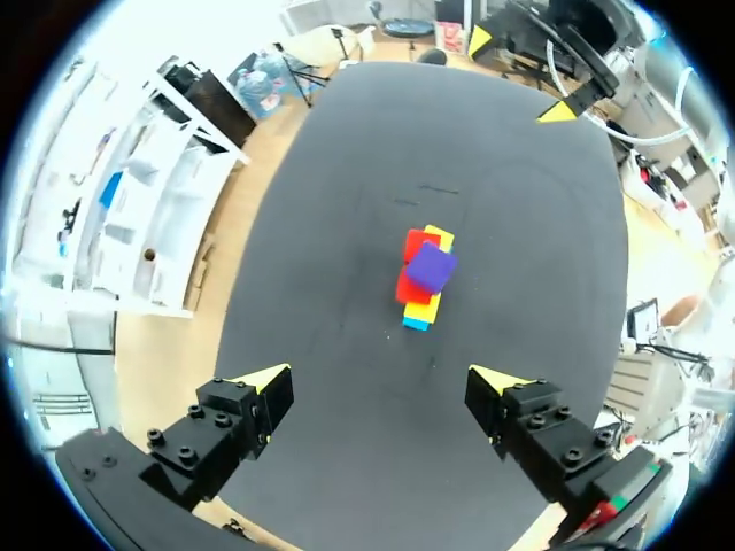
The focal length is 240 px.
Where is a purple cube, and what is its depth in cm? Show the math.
Location: (430, 270)
Endpoints: (413, 257), (448, 277)
Size in pixels = √((448 - 413)² + (277 - 257)²) = 40 px
Real size ≈ 3.2 cm
Depth = focal length × real size / size in pixels = 240 × 3.2 / 40 = 19.2 cm
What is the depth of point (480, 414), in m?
0.082
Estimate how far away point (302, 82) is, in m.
1.212
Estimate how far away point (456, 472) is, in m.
0.263
